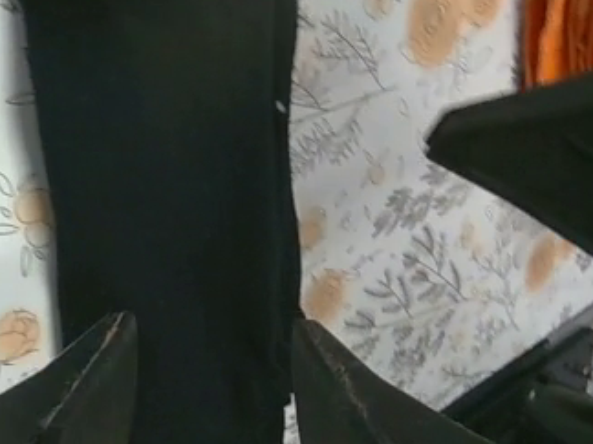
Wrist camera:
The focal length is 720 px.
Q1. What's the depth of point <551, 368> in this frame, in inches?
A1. Depth: 21.5 inches.

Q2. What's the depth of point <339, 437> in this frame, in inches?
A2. Depth: 3.5 inches.

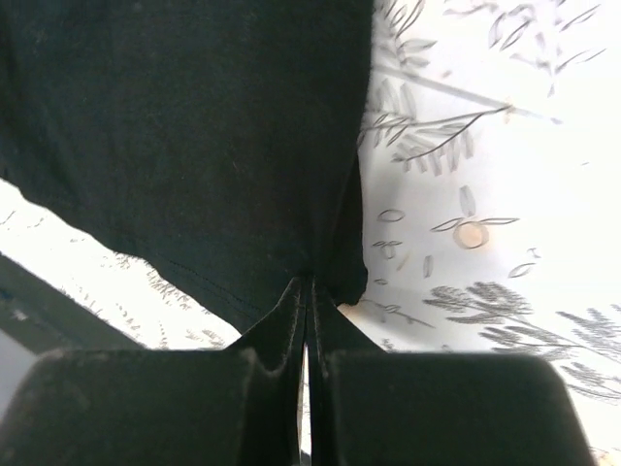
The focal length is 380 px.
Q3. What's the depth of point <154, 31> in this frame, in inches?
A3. Depth: 5.2 inches.

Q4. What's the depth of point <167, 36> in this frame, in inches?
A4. Depth: 5.1 inches.

